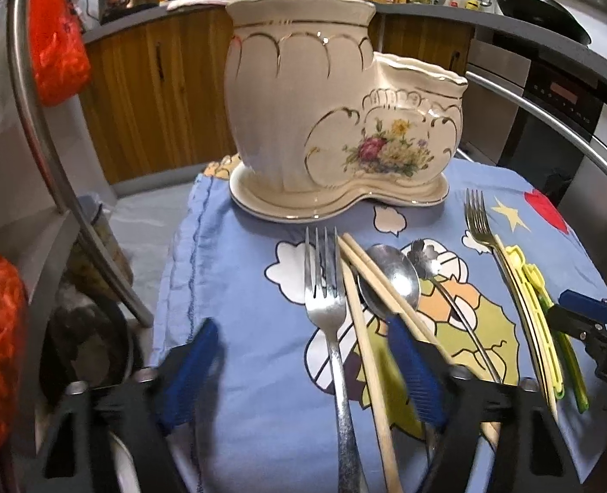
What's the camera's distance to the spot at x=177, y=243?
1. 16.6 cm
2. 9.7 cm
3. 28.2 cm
1.
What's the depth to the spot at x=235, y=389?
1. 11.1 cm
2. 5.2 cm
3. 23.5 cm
1.
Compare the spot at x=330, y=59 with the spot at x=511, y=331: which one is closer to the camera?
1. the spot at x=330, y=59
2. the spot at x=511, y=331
1.
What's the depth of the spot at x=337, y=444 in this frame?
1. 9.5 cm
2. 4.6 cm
1.
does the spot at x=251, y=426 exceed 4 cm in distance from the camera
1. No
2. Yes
2.
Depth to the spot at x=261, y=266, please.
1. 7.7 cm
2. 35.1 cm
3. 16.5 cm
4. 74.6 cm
3.
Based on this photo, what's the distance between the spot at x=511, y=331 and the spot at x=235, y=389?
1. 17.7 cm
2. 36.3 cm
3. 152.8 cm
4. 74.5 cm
1.
